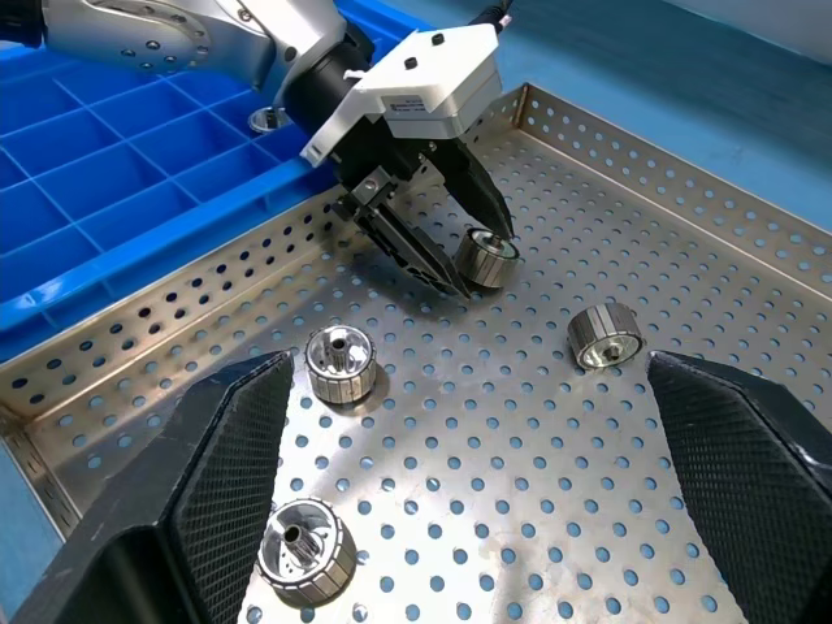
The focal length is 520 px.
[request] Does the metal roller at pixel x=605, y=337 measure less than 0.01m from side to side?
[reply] nope
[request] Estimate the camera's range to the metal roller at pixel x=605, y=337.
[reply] 0.26m
